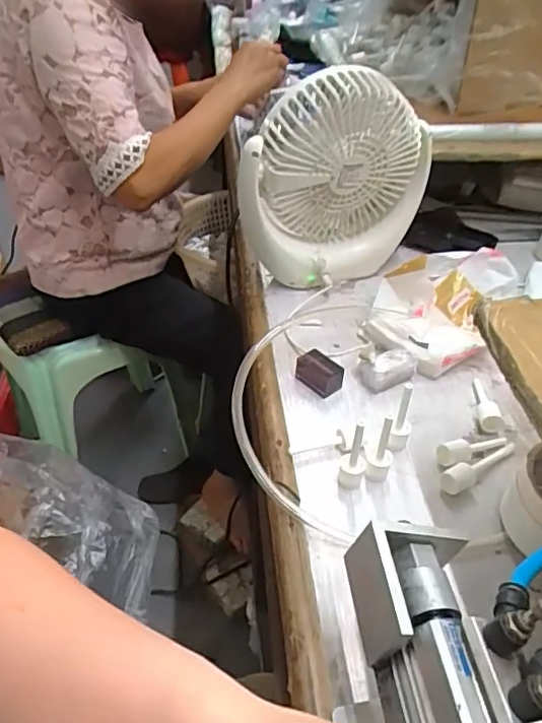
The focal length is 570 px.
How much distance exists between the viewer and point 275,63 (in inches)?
31.19

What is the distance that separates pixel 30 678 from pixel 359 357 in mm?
373

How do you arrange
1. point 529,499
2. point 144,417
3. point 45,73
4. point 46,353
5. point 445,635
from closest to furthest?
point 445,635
point 529,499
point 45,73
point 46,353
point 144,417

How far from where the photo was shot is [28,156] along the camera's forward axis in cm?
80.3

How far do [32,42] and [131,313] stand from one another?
412 millimetres

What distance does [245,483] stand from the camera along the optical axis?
1.073 metres

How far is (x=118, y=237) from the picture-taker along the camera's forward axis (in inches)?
35.00

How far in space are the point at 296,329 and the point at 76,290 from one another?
1.564 ft

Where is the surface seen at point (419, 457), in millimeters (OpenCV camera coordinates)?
(119, 77, 455)

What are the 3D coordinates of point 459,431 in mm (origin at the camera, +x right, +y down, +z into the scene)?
(159, 59, 480)

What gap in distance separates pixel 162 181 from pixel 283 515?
47.1cm

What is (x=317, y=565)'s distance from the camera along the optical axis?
38.6 cm

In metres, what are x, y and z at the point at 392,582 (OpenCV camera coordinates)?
(0.058, 0.106, 0.273)

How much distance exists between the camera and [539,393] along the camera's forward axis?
0.305 meters

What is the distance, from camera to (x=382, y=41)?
39.95 inches

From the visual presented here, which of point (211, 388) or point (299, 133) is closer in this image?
point (299, 133)

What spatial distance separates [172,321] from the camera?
3.161 feet

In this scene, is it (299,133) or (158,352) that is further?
(158,352)

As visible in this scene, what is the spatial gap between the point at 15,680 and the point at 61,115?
2.207 ft

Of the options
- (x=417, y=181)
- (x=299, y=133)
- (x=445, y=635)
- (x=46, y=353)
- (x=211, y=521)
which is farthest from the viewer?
(x=211, y=521)

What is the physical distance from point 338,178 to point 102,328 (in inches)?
22.30

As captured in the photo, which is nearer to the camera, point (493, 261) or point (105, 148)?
point (493, 261)

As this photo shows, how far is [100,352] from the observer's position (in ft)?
3.274
